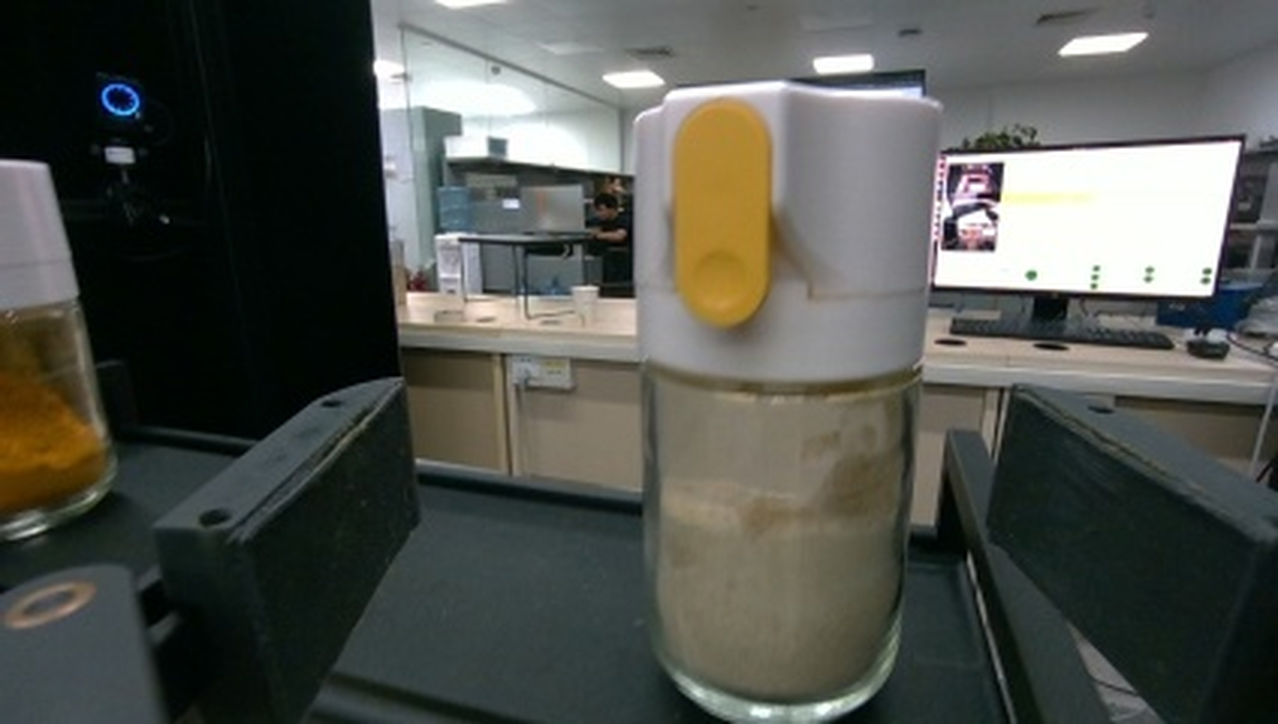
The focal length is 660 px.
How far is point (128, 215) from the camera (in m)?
1.103
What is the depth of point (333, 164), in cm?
118.0
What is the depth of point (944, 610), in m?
0.174
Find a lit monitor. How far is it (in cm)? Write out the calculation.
Position in the image: (1089, 215)
Edge pixels: (1086, 146), (1086, 291)
Apparent span = 291 - 146 = 145 px
Actual span ≈ 32.8 cm
Depth = focal length · actual span / apparent span = 660 · 32.8 / 145 = 149.3 cm
